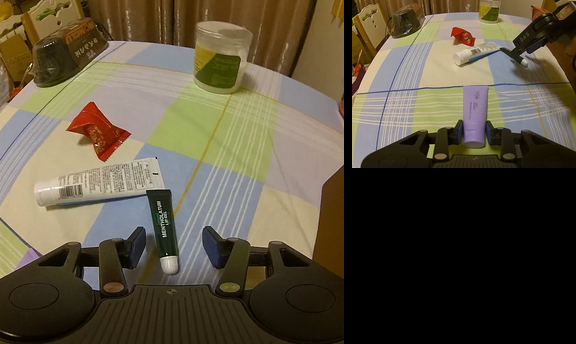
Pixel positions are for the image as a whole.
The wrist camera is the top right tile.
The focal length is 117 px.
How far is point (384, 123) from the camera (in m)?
0.156
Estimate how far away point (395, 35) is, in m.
0.305
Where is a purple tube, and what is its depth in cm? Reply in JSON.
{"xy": [475, 110], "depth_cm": 14.5}
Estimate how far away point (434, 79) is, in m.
0.217
